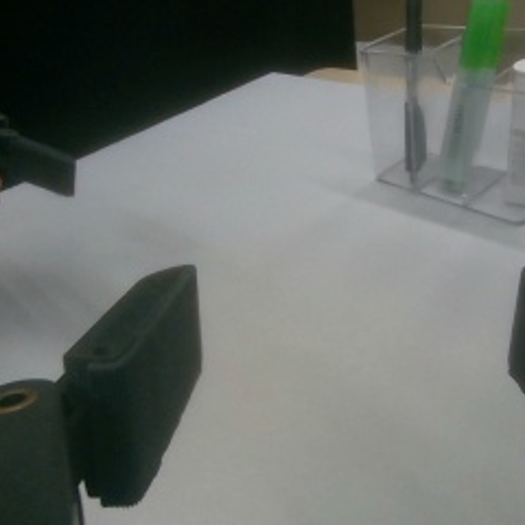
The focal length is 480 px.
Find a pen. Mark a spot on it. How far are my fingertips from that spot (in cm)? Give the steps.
Where the fingertips would meet: at (349, 290), depth ≈ 11.2 cm
Pen: at (482, 42), depth ≈ 30.1 cm
Ahead = object depth - fingertip depth = 30.1 - 11.2 = 18.9 cm
Right of the fingertips ≈ 10.0 cm
Down from the fingertips ≈ -14.7 cm
Total distance = sqrt(ahead^2 + right^2 + down^2) = sqrt(18.9^2 + 10.0^2 + (-14.7)^2) = 25.9 cm
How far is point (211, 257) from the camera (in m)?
0.336
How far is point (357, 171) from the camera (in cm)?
40.0
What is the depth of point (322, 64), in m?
1.526
